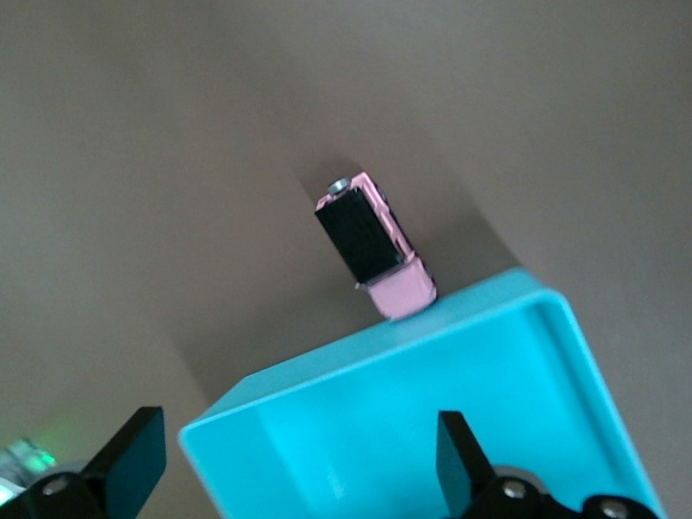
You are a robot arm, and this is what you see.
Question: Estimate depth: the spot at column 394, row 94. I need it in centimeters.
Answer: ~38.8cm

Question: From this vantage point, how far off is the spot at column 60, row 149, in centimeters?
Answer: ~46.0cm

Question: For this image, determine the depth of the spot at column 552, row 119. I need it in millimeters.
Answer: ~371mm

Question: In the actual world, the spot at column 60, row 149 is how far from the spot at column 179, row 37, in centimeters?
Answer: ~17.3cm

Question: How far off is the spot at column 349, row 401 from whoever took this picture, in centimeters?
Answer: ~46.7cm

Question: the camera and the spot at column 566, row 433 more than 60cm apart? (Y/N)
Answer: N

